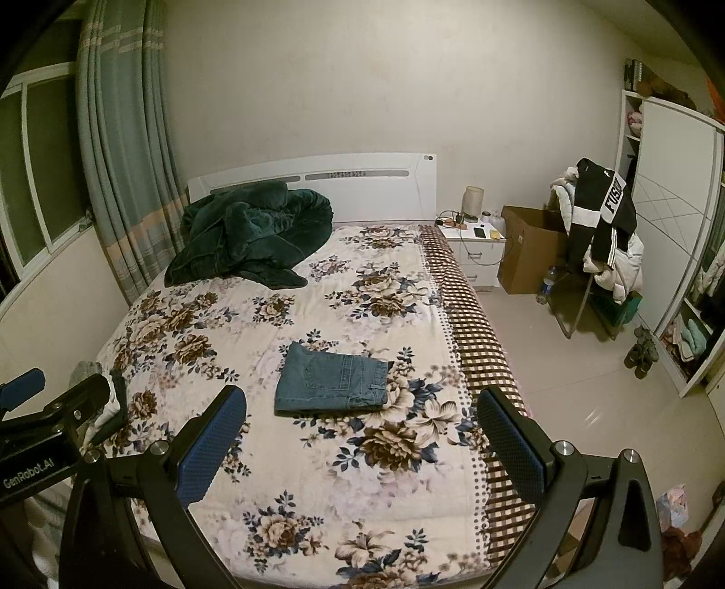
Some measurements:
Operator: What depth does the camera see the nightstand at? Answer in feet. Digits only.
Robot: 6.4
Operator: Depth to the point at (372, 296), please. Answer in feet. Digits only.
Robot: 4.3
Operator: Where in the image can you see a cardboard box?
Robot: (530, 249)
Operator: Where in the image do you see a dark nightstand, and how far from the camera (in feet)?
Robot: not in view
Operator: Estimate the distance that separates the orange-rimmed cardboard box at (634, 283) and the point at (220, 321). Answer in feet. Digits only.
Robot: not in this picture
